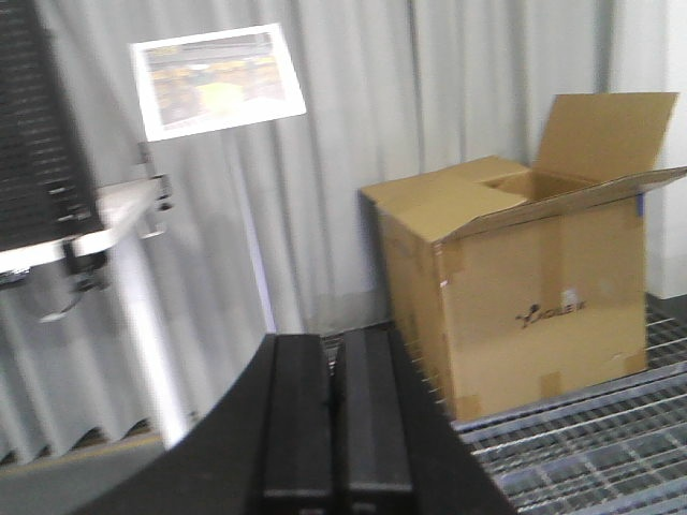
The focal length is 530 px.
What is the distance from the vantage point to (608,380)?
128.0 centimetres

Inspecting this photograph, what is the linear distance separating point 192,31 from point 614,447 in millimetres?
1458

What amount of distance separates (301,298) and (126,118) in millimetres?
753

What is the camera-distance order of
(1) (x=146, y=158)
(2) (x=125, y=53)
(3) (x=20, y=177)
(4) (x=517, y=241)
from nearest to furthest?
(3) (x=20, y=177)
(4) (x=517, y=241)
(1) (x=146, y=158)
(2) (x=125, y=53)

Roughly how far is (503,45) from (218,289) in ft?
3.83

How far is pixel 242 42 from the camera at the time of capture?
1070 mm

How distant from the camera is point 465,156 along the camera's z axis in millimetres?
1786

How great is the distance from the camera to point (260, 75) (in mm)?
1055

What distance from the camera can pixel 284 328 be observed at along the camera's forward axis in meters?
1.67

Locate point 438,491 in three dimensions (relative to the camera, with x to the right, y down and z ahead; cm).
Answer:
(1.4, 3.4, 7.0)

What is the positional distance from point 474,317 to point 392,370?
1117 mm

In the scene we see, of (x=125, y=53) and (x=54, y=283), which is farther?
(x=54, y=283)

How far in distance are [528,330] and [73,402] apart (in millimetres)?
1377

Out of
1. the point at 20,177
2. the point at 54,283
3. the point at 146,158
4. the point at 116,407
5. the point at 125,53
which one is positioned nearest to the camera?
the point at 20,177

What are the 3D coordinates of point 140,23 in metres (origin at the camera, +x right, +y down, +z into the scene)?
(-0.511, -0.563, 1.432)

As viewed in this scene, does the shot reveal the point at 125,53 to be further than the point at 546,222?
Yes

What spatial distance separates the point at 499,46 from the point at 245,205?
1024 millimetres

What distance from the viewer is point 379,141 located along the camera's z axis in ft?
5.62

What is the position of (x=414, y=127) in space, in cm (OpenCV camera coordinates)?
(27.1, -34.4, 172.1)

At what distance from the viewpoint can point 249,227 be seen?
3.755 ft

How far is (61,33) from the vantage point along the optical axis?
138.8 cm

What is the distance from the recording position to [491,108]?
1.73 meters
